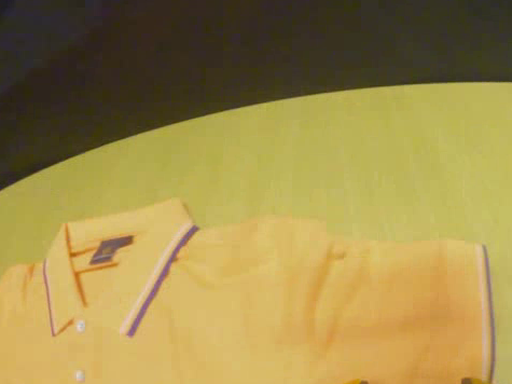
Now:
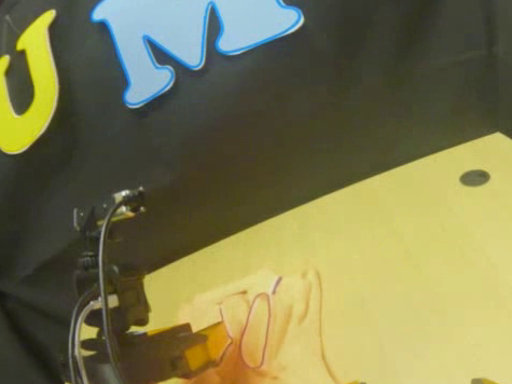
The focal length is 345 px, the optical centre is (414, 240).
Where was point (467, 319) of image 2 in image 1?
out of view
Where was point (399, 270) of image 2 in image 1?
[450, 291]
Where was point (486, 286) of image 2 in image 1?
out of view
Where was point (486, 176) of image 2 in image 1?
out of view
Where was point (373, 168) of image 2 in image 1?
[417, 75]
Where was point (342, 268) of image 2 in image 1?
[321, 246]
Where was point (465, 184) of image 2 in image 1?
out of view
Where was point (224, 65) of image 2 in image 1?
out of view
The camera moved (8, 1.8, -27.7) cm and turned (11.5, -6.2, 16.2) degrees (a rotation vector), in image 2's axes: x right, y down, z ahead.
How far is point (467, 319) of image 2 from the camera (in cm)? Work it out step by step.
Same point in image 1: out of view, so can't triangulate
Depth by eye ~ 37.5 cm
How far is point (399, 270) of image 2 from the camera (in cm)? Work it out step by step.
Same point in image 1: (450, 291)
Lens distortion: too large to triangulate
Depth by eye ~ 47.1 cm
